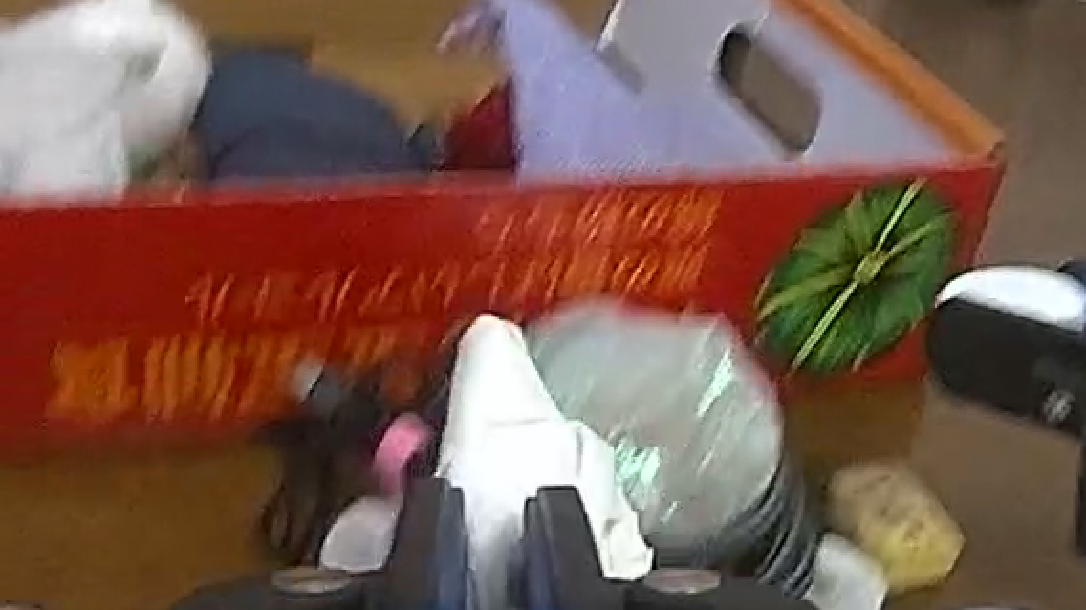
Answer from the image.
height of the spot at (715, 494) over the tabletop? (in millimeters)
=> 38
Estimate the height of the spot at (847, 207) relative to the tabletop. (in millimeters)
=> 61
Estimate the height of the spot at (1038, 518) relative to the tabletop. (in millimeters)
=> 0
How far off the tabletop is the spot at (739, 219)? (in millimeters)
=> 59
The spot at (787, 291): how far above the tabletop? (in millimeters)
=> 37
